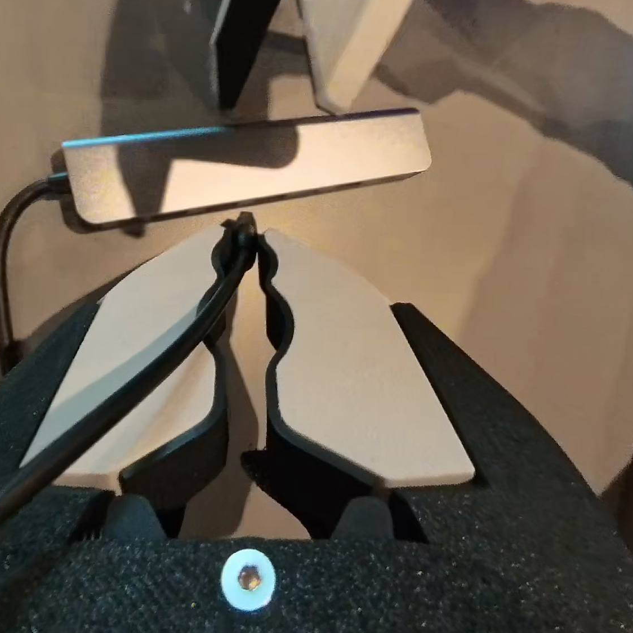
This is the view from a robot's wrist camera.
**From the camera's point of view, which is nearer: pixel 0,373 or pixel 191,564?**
pixel 191,564

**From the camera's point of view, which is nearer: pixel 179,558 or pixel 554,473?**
pixel 179,558

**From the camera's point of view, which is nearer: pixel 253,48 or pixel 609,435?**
pixel 253,48

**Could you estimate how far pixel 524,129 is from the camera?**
231 mm

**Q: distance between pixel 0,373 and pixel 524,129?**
246 mm

